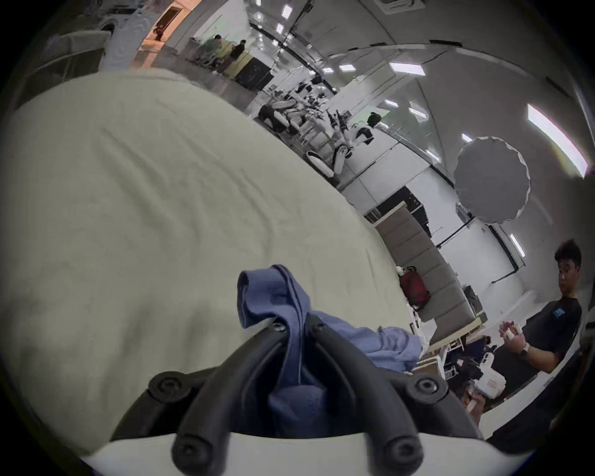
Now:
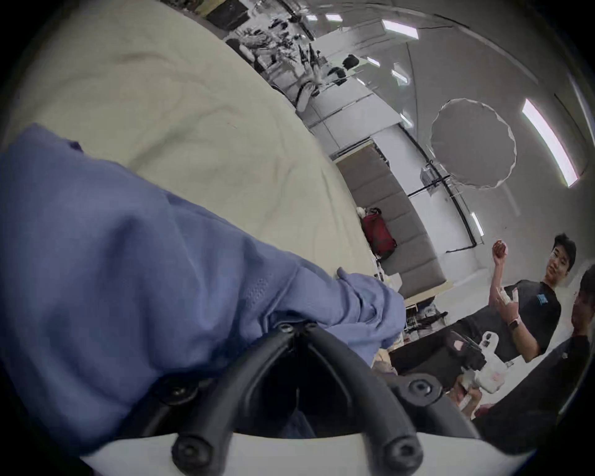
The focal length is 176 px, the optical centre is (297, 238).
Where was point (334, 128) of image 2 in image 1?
[369, 183]
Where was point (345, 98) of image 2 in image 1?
[375, 152]
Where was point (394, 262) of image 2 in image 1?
[429, 310]
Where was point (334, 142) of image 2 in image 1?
[371, 198]
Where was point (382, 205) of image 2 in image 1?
[417, 262]
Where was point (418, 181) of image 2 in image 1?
[454, 217]
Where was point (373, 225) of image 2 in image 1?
[409, 281]
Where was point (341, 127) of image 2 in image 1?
[376, 181]
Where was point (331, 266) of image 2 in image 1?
[375, 326]
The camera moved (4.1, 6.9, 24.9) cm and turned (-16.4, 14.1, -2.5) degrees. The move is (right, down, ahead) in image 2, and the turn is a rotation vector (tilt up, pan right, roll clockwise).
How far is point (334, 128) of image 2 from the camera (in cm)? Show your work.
In image 1: (369, 183)
Lens distortion: too large to triangulate
Depth ≈ 272.2 cm
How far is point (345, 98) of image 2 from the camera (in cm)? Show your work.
In image 1: (375, 152)
Lens distortion: too large to triangulate
Depth ≈ 270.7 cm
